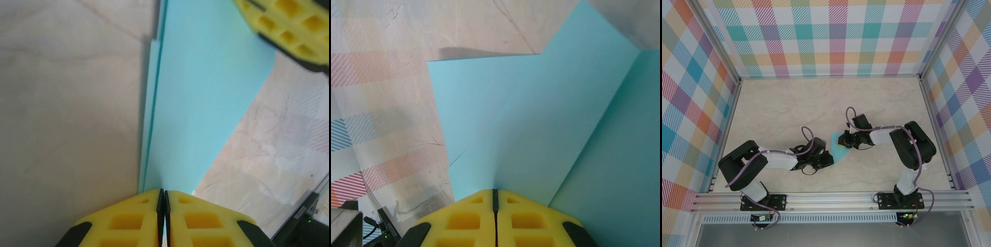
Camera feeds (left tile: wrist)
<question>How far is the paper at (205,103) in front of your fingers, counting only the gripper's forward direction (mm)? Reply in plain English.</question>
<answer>Ignoring sideways offset, the paper at (205,103) is ahead of the fingertips along the gripper's pointing direction by 26 millimeters.</answer>
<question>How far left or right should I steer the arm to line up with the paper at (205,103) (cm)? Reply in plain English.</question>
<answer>The lateral offset of the paper at (205,103) from the gripper fingertips is 2.1 centimeters right.</answer>
